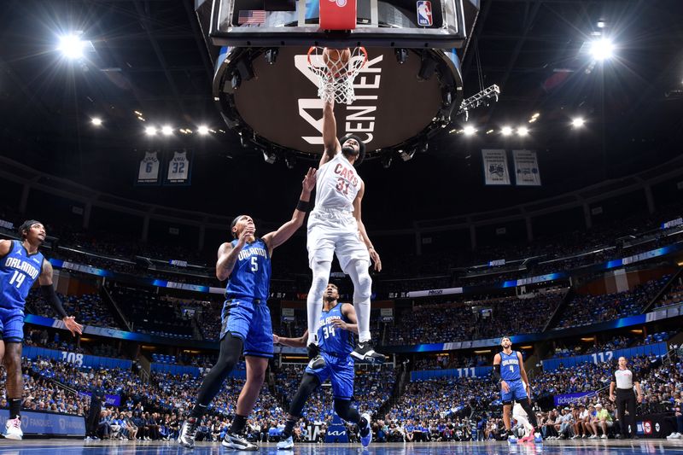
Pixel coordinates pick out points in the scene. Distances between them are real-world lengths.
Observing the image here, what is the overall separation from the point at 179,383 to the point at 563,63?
25181mm

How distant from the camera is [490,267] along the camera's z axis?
36.2m

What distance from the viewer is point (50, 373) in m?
21.8

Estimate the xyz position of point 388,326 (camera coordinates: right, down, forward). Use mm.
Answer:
(3530, 7378, 36781)

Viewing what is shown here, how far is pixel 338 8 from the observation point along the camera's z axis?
5.42 metres

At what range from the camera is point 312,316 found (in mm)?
4852

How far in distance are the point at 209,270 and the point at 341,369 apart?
31295 mm

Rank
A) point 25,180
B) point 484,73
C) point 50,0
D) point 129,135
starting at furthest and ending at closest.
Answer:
1. point 25,180
2. point 129,135
3. point 484,73
4. point 50,0

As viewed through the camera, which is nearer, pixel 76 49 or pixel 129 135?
pixel 76 49

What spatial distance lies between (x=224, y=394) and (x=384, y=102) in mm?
20243

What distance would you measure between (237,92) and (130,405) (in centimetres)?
1726

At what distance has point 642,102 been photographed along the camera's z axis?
2323 centimetres

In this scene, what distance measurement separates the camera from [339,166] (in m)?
5.09

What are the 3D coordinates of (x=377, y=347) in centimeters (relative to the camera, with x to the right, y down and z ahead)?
(246, 809, 3341)

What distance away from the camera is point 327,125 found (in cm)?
506

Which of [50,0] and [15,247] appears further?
[50,0]

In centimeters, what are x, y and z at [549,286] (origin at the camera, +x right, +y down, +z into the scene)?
(1508, 427, 3581)

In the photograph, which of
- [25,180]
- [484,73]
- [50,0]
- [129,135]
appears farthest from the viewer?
[25,180]

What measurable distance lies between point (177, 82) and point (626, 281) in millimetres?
29619

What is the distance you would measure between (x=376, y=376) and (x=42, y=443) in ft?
93.3

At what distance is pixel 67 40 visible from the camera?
18.7m

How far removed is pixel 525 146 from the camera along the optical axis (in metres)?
26.5

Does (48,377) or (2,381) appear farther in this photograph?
(48,377)
